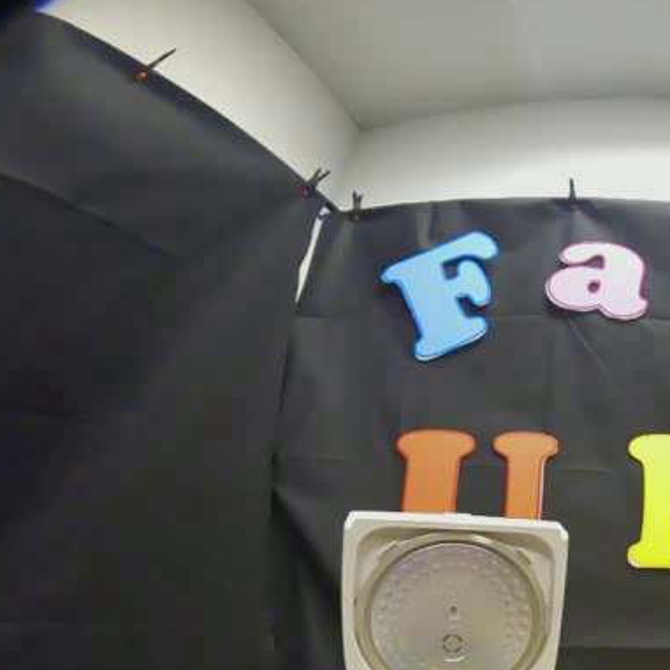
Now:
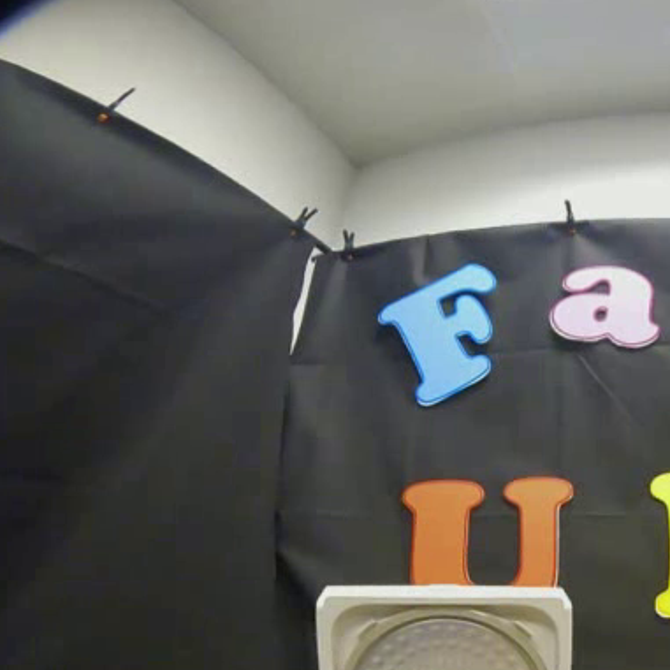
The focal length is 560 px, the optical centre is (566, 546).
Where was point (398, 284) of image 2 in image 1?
[403, 245]
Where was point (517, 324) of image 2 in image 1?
[514, 290]
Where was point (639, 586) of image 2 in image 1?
[613, 537]
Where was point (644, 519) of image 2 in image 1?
[622, 476]
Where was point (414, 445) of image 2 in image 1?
[409, 396]
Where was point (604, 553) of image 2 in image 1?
[583, 505]
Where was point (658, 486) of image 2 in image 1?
[637, 447]
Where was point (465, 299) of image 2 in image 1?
[466, 264]
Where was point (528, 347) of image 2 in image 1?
[523, 312]
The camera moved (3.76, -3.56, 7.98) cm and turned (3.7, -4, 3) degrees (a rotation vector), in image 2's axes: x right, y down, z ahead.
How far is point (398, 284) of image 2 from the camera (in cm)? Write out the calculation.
In image 1: (403, 245)
Lens distortion: too large to triangulate
Depth by eye ~ 114.4 cm
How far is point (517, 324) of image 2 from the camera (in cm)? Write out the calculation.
In image 1: (514, 290)
Lens distortion: too large to triangulate
Depth by eye ~ 112.4 cm
